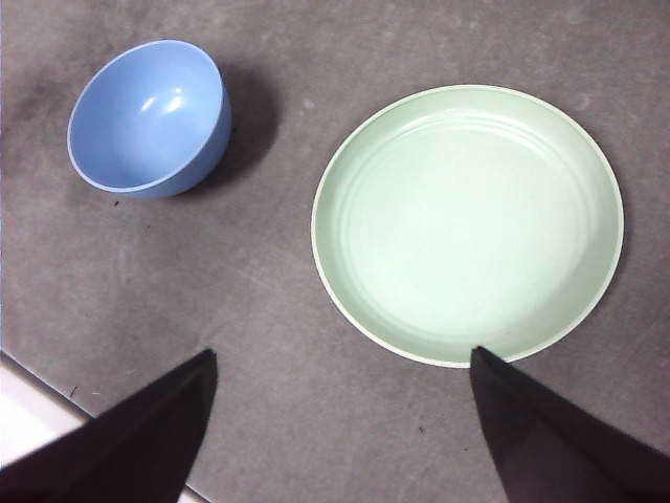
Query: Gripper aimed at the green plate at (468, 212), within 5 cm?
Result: No
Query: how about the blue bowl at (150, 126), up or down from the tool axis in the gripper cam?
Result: Up
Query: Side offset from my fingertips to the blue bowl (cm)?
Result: Left by 17.2 cm
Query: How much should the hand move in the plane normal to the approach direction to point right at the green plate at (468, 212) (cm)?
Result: Right by 8.9 cm / down by 2.4 cm
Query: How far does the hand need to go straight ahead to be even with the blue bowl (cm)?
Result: 32.8 cm
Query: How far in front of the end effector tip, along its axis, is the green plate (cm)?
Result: 21.9 cm
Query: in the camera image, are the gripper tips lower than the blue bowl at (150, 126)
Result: Yes
